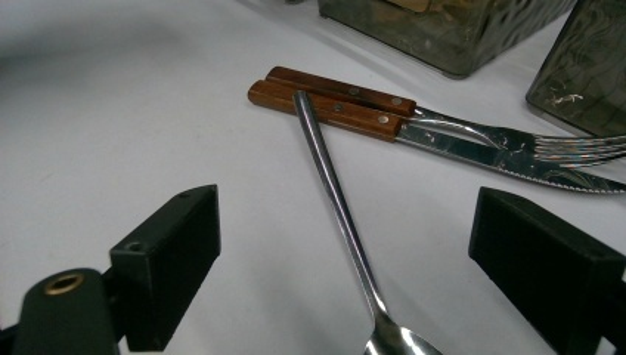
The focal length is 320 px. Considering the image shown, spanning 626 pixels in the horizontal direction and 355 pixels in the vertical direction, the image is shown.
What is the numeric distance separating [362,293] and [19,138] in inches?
9.33

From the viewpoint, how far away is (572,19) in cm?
15.1

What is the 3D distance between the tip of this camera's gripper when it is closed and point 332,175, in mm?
51

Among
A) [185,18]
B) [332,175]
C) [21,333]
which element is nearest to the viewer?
[21,333]

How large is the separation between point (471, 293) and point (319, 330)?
0.198ft

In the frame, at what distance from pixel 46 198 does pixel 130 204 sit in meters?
0.051

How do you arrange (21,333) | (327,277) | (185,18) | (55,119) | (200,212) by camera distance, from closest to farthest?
(21,333)
(200,212)
(327,277)
(55,119)
(185,18)

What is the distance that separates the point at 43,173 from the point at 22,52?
179 mm

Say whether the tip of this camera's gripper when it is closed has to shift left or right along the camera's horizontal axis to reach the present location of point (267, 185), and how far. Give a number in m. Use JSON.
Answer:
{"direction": "left", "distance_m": 0.032}

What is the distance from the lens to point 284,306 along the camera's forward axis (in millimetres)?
126

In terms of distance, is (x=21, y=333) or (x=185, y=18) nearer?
(x=21, y=333)

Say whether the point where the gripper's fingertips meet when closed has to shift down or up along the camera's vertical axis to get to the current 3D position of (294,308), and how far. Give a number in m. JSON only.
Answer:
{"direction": "down", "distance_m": 0.045}

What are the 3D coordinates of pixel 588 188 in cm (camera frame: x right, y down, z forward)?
(12.5, 0.5, 14.4)

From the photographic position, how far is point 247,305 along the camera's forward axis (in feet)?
0.418

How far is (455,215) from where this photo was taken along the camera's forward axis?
0.146 meters

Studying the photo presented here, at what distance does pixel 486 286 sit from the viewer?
0.408 feet

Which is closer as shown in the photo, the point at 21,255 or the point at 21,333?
the point at 21,333

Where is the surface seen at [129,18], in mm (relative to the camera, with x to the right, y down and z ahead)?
(-182, -157, 315)

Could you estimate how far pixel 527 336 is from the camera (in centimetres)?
11.2

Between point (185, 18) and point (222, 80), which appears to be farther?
point (185, 18)

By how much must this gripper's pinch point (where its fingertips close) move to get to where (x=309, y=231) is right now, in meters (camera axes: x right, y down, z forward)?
(-0.010, 0.018, 0.034)

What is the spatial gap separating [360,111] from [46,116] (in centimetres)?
21.6

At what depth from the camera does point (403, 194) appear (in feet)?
0.509

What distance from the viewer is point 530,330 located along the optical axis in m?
0.113

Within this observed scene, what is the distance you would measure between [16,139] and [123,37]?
0.133 m

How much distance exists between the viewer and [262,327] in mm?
122

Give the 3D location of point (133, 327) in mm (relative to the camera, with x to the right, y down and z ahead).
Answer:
(-36, 30, 63)
